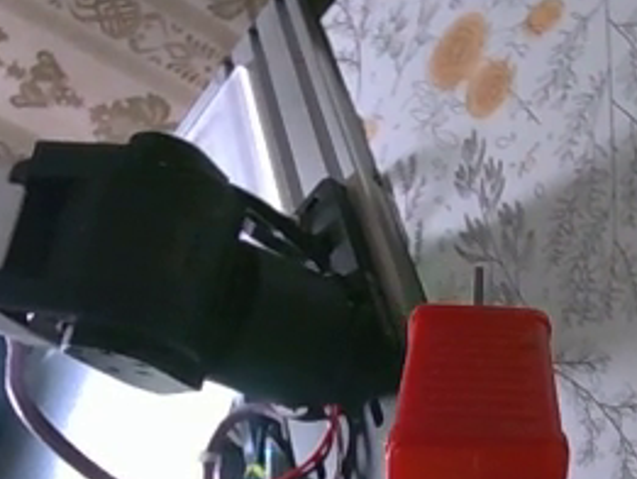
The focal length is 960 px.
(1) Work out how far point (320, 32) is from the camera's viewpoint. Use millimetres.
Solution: 604
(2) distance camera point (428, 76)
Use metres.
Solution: 0.479
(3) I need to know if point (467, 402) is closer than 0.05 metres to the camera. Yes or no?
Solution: No
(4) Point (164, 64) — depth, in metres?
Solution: 0.700
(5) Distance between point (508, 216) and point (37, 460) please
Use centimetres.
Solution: 45.4
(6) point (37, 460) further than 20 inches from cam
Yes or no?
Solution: Yes
